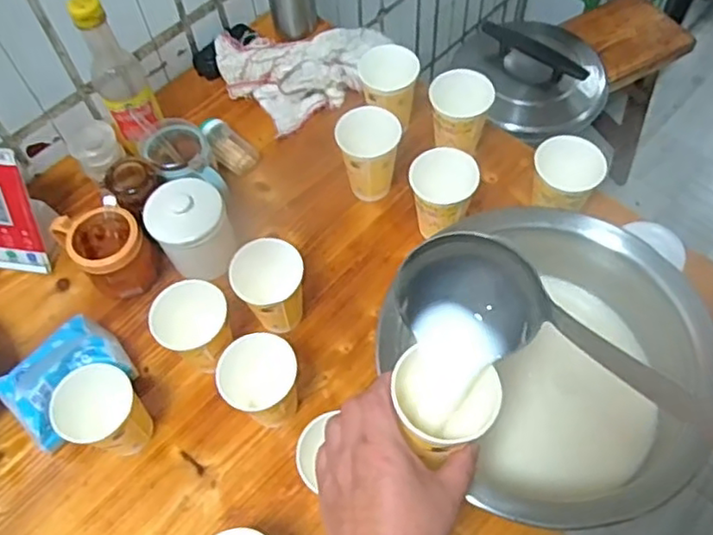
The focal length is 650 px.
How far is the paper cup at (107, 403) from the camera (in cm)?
67.0
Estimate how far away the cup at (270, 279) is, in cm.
73.0
